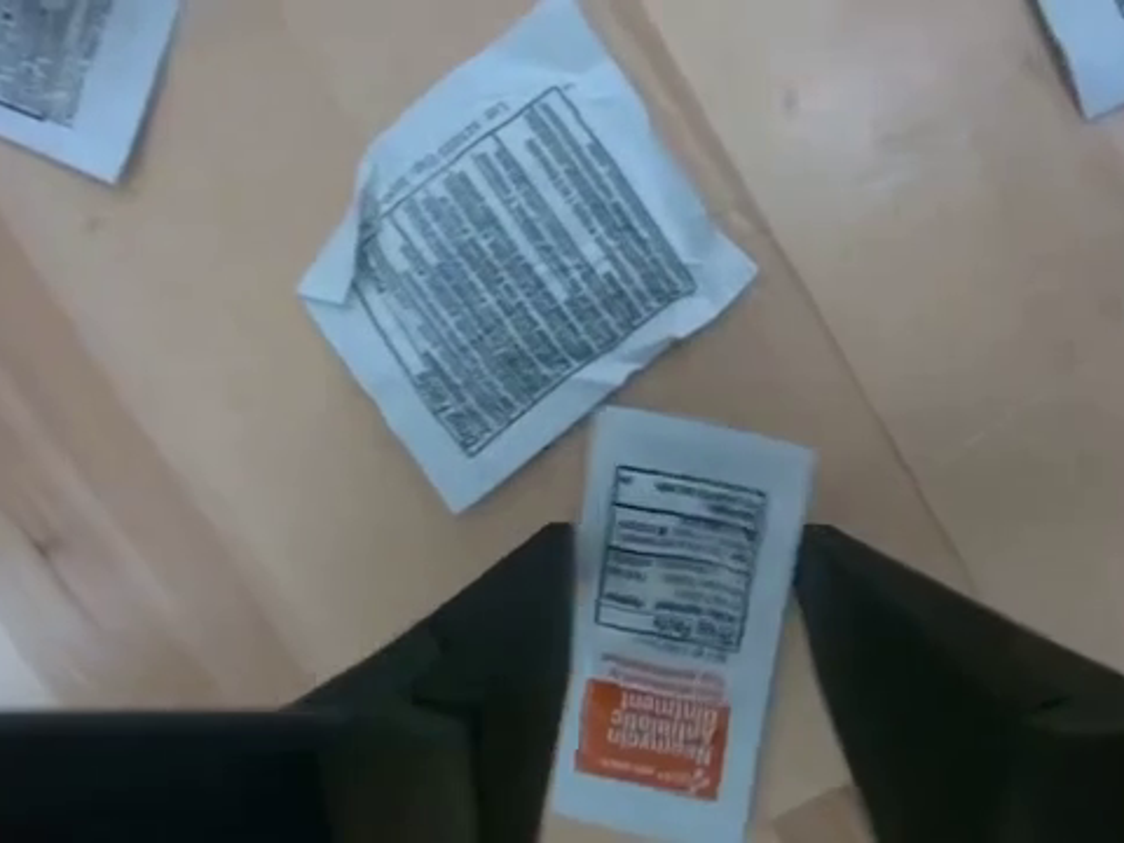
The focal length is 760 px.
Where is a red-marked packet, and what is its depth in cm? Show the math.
Pixel: (696, 488)
Edge pixels: (578, 611), (776, 648)
Size in the image = √((776 - 578)² + (648 - 611)²) = 201 px
Actual size ≈ 2.3 cm
Depth = focal length · actual size / size in the image = 760 · 2.3 / 201 = 8.7 cm
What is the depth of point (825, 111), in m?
0.077
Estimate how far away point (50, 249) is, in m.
0.082
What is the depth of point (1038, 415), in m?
0.081
